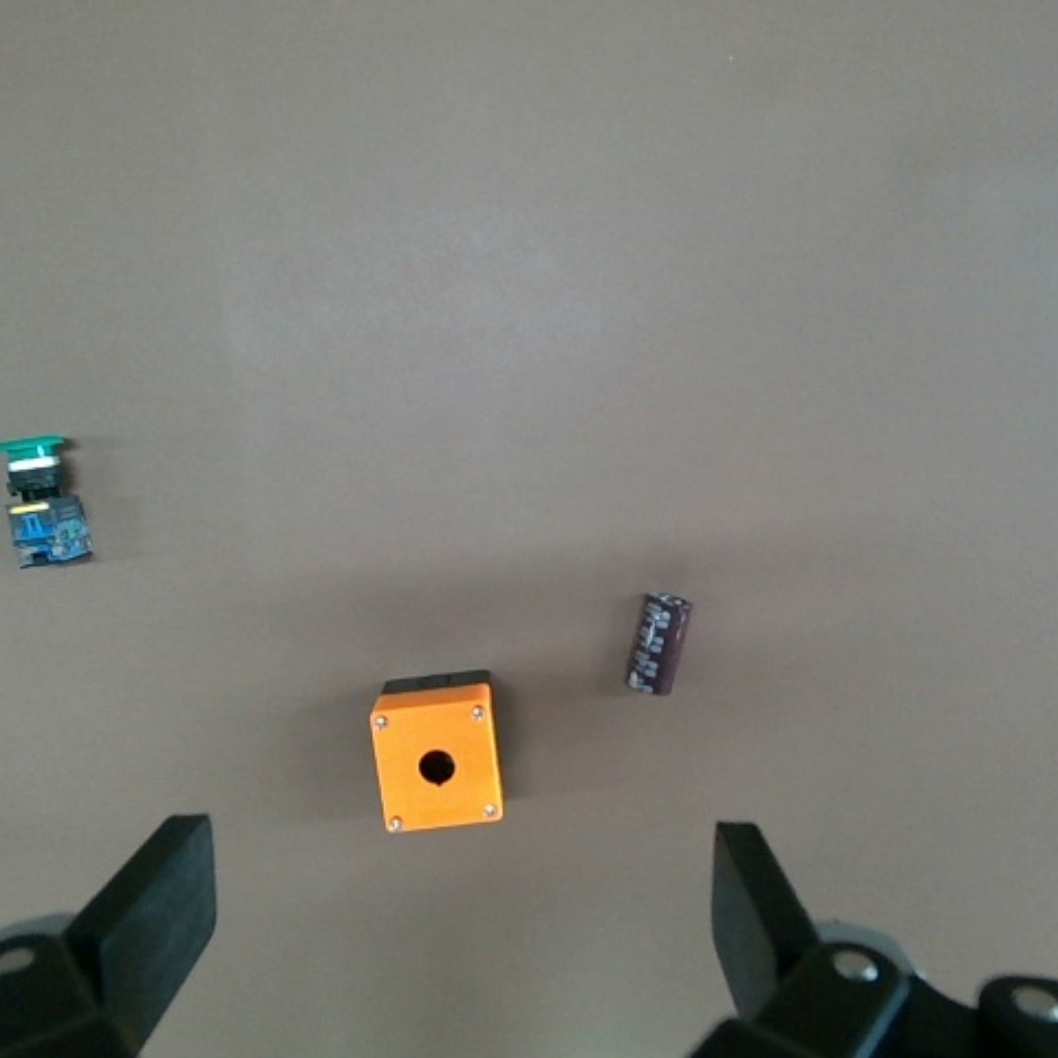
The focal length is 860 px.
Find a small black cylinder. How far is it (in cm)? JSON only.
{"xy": [657, 642], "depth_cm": 54.7}
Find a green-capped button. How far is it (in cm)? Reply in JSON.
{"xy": [36, 497], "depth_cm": 51.7}
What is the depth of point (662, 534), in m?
0.563
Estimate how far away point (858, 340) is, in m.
0.548
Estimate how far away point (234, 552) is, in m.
0.556
